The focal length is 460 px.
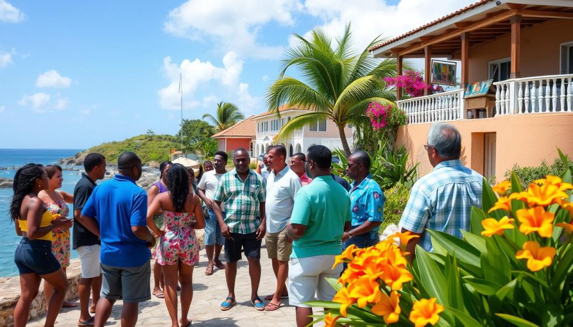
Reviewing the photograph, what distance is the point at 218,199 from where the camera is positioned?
6.01 meters

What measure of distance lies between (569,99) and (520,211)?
34.9ft

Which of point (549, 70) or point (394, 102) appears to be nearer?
point (549, 70)

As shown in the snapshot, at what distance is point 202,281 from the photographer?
7270mm

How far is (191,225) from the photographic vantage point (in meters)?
5.08

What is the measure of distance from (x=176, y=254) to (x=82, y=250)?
1180 mm

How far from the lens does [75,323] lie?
5375mm

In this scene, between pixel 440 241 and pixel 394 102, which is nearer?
pixel 440 241

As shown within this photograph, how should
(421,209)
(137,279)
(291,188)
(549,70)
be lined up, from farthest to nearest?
1. (549,70)
2. (291,188)
3. (137,279)
4. (421,209)

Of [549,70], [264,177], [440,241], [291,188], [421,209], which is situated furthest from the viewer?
[549,70]

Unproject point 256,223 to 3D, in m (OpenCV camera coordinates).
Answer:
(-0.40, 0.79, 5.98)

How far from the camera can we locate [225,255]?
589cm

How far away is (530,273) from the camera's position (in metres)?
1.66

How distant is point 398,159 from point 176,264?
1010cm

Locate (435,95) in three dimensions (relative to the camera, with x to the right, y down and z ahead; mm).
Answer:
(4464, -2044, 13719)

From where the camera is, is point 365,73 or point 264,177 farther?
point 365,73

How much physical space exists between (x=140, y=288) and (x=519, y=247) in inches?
140

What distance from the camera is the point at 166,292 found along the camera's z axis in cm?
493

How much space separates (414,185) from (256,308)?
3300mm

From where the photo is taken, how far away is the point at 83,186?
519 centimetres

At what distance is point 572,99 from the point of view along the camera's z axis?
10.5m

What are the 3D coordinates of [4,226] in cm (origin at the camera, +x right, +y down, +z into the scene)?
(-1730, 388, 2814)

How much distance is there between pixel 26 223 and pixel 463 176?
13.7ft
